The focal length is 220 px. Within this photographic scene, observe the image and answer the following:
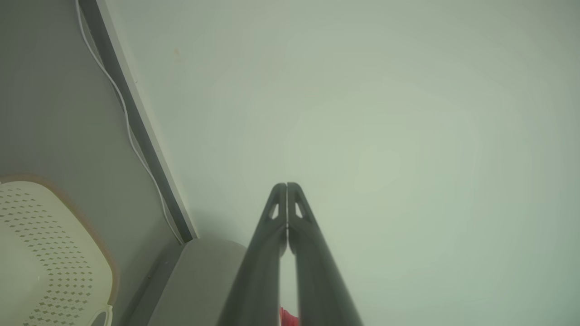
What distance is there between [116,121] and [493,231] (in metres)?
1.353

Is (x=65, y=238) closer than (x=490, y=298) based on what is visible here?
Yes

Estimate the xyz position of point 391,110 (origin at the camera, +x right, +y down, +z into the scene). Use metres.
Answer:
(0.282, -0.177, 0.628)

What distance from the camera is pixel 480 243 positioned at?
2.808 ft

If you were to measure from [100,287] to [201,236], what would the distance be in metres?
0.553

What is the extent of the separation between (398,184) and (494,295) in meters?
0.871

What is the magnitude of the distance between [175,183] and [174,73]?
0.387 metres

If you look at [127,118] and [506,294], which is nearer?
[127,118]

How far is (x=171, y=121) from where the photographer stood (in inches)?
26.76

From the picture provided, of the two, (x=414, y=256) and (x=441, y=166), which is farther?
(x=414, y=256)

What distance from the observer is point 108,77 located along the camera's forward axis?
596mm

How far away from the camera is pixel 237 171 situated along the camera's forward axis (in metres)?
0.764

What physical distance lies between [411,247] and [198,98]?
3.152ft

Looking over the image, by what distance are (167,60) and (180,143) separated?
0.246 m

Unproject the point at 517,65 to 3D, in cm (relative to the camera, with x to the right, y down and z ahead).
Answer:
(58.9, -27.9, 54.5)

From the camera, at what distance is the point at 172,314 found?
55.7 centimetres

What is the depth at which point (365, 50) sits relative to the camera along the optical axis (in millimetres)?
555

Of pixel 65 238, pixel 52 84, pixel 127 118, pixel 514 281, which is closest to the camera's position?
pixel 65 238

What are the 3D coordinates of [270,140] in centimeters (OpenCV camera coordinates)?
(-6.9, -10.0, 69.8)

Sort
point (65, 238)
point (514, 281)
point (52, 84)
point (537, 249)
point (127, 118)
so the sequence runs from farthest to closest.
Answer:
point (514, 281)
point (537, 249)
point (127, 118)
point (52, 84)
point (65, 238)

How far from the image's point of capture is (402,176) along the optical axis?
28.97 inches

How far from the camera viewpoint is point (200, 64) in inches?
23.24

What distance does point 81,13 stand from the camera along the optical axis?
510 millimetres
